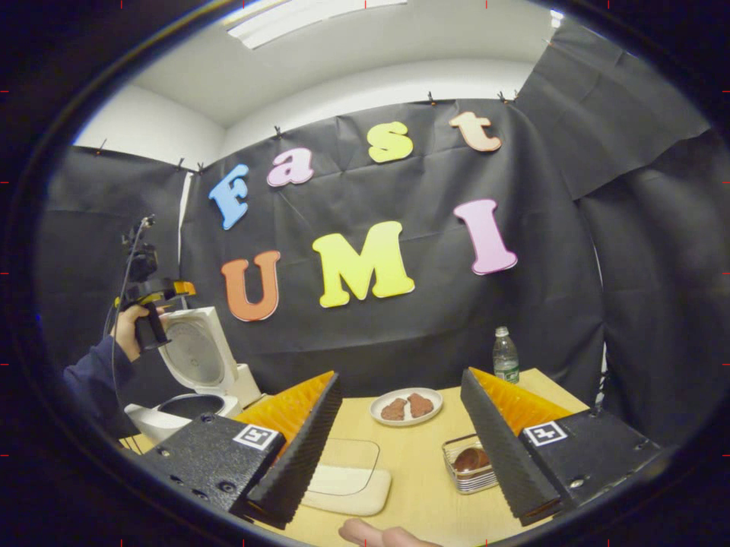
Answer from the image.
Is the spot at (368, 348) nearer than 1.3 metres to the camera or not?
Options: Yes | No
Yes
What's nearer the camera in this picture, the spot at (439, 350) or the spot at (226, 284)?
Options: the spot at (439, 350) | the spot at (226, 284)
the spot at (439, 350)
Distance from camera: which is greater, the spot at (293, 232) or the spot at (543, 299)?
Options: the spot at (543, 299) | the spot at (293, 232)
the spot at (293, 232)
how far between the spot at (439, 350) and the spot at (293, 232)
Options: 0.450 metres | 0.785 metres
0.785 metres
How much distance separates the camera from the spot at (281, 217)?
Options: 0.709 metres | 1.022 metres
1.022 metres
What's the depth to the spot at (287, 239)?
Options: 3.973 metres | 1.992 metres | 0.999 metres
0.999 metres
